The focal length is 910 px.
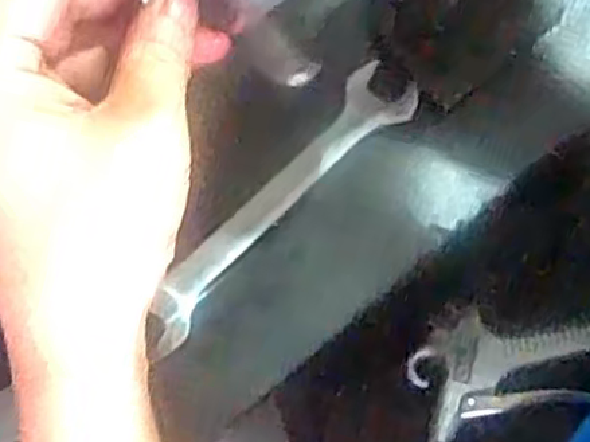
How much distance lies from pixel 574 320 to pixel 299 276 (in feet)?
0.622

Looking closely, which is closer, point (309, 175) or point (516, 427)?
point (309, 175)

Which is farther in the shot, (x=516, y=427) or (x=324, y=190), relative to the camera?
(x=516, y=427)

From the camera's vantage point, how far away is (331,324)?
1.357 feet

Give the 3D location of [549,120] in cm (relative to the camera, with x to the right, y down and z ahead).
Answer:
(12.2, -4.8, 44.3)

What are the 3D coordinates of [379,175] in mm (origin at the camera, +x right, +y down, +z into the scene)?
(39, -21, 421)

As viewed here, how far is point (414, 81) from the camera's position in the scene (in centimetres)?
43.8

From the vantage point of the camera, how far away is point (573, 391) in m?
0.495

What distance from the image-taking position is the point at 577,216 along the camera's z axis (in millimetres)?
543

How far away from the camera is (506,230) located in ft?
1.782

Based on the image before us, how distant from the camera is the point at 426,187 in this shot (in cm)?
42.4

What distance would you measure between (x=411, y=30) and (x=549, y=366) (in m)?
0.202

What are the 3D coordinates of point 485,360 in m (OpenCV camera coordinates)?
(0.107, 0.079, 0.509)

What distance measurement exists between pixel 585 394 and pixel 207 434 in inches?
8.76

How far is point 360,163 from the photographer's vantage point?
42.1 cm

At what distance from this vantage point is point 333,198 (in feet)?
1.367

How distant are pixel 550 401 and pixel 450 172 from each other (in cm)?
15.4

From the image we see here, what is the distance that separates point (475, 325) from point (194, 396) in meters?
0.196

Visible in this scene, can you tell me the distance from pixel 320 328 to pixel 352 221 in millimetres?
52

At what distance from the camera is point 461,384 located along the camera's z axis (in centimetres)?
50.5
